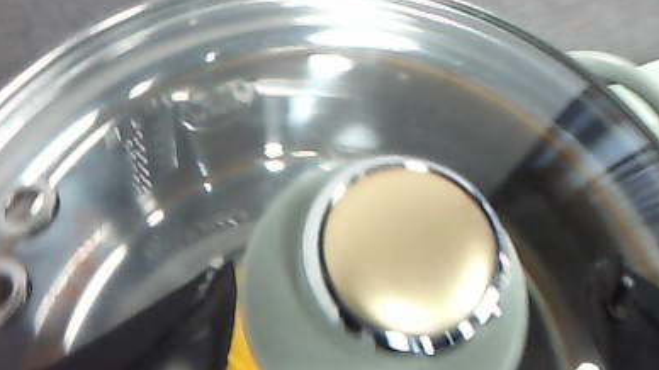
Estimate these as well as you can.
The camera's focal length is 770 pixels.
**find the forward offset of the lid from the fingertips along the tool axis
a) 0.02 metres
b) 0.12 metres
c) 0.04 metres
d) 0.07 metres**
b

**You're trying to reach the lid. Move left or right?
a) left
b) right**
a

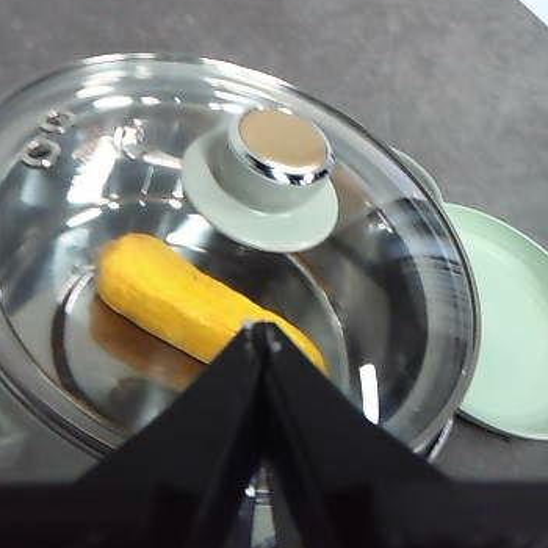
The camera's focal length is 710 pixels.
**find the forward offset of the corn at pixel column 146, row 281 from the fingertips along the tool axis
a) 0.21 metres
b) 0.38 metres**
a

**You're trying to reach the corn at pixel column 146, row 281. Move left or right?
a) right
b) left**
b

